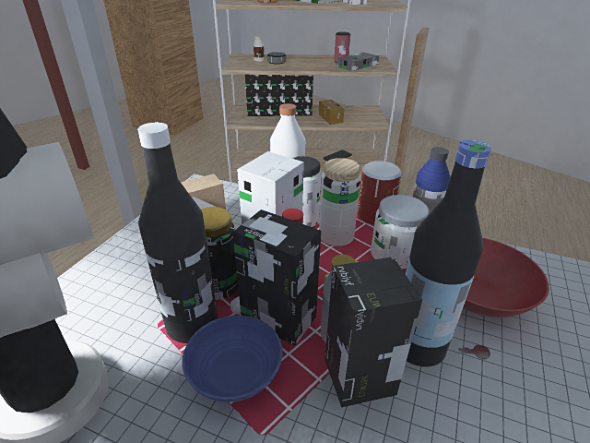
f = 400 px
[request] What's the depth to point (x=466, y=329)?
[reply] 23.3 in from the camera.
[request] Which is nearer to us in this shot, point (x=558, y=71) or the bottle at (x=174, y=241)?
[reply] The bottle at (x=174, y=241), I think.
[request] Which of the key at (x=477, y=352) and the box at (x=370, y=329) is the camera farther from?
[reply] I'd go with the key.
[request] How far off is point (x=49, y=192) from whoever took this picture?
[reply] Roughly 13.6 in from the viewpoint.
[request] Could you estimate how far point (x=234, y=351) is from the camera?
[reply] It's about 21.6 in away.
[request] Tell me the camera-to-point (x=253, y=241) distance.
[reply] Close to 19.5 in.
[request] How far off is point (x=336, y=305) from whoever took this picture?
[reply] 17.8 in or so.
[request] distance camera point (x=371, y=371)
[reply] The depth is 18.1 in.
